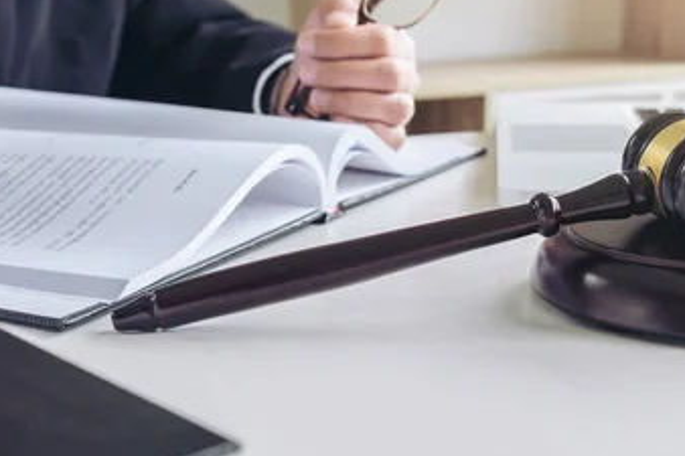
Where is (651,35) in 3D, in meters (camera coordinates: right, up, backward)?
(0.56, 0.35, -2.32)

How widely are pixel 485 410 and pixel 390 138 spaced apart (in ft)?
1.93

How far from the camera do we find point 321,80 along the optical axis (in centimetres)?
110

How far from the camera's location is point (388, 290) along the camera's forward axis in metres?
0.71

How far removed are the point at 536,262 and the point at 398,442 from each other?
0.71ft

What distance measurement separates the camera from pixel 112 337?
0.64 m

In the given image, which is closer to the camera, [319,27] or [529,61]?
[319,27]

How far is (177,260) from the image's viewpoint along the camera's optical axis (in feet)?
2.33

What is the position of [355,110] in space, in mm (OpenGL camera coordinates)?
(11, 101, -1092)

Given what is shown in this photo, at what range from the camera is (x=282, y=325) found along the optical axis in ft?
2.13

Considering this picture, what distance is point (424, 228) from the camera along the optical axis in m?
0.65

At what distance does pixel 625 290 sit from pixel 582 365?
50 millimetres

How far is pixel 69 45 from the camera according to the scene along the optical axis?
1425mm

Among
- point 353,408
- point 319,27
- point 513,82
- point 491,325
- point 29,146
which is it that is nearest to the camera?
point 353,408

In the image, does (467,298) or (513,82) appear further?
(513,82)

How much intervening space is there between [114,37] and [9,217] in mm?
711

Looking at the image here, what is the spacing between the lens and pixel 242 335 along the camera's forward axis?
2.09ft

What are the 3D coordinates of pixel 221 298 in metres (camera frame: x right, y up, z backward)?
(-0.06, -0.03, -0.63)

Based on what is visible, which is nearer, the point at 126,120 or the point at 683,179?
the point at 683,179

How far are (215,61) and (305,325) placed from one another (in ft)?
2.57

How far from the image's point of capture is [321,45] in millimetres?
1090

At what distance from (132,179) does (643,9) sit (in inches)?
67.1

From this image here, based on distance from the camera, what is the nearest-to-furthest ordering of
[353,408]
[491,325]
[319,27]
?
[353,408] < [491,325] < [319,27]
